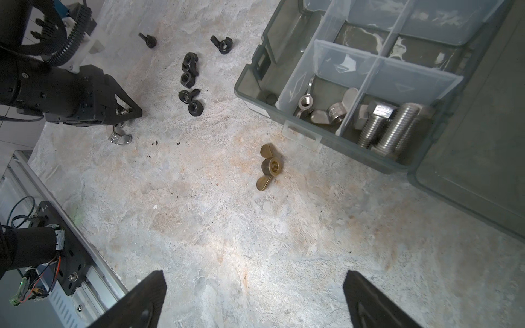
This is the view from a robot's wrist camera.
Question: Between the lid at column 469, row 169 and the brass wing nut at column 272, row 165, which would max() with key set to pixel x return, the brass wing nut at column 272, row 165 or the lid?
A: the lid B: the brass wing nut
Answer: A

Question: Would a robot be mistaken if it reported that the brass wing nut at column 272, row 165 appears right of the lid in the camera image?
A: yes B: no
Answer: A

